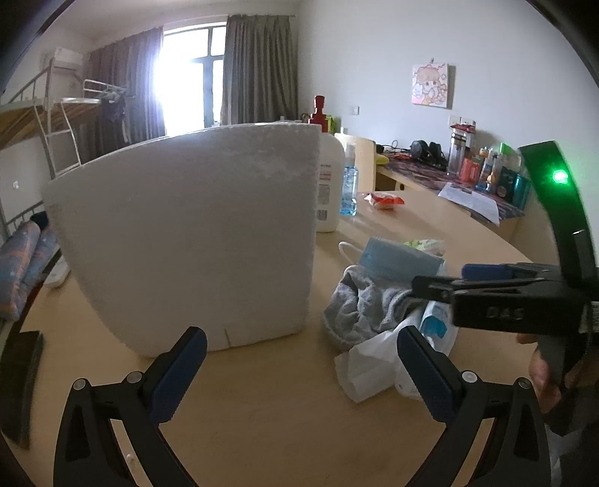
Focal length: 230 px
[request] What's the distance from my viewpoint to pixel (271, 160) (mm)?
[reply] approx. 106 mm
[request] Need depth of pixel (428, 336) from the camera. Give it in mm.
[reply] approx. 151 mm
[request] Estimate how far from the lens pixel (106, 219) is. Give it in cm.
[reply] approx. 8.9 cm
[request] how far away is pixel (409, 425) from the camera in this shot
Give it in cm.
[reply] approx. 12.1 cm
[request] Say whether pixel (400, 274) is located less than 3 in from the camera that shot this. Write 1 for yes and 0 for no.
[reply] 0
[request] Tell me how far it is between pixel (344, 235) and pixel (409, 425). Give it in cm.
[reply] approx. 26.8 cm
